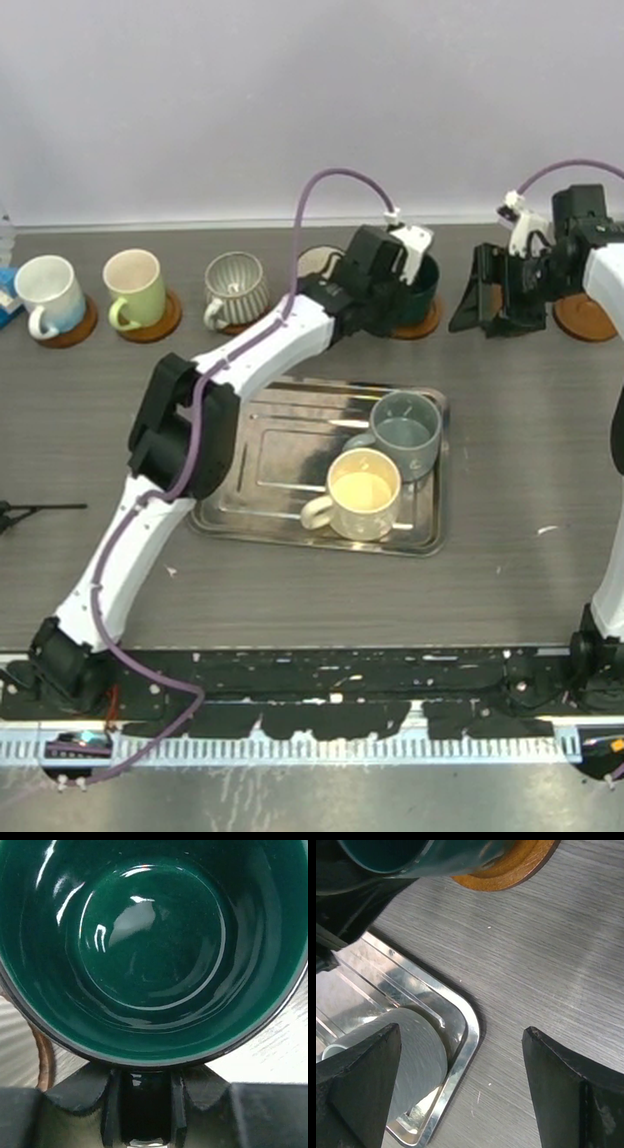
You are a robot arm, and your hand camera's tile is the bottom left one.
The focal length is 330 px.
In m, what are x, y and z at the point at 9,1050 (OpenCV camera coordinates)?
(-0.064, 0.025, 0.143)

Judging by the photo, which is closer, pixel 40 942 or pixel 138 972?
pixel 40 942

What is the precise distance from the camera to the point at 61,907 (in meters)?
0.128

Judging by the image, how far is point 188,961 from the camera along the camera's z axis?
140 mm

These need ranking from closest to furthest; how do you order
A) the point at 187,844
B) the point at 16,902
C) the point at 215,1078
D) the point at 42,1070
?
the point at 215,1078
the point at 16,902
the point at 187,844
the point at 42,1070

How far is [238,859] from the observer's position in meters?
0.118

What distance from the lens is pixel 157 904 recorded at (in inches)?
5.47

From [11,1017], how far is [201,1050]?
10.7 centimetres

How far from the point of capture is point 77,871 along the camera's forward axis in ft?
0.416

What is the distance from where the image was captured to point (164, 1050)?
100 millimetres

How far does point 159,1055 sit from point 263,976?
0.044m

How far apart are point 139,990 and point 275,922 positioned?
0.198ft

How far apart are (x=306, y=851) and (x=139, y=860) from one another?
0.219ft

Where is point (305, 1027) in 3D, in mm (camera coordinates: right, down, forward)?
(85, 19, 183)

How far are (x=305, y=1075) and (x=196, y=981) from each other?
3.74 inches

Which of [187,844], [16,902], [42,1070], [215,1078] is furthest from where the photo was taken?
[42,1070]

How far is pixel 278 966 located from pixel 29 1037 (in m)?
0.127

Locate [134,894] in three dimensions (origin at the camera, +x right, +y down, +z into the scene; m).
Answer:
(-0.008, -0.042, 0.138)

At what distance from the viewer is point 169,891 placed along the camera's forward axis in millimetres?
138

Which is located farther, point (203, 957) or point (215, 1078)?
point (203, 957)

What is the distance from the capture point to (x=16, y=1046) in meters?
0.151

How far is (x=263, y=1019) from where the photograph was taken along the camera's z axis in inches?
3.47
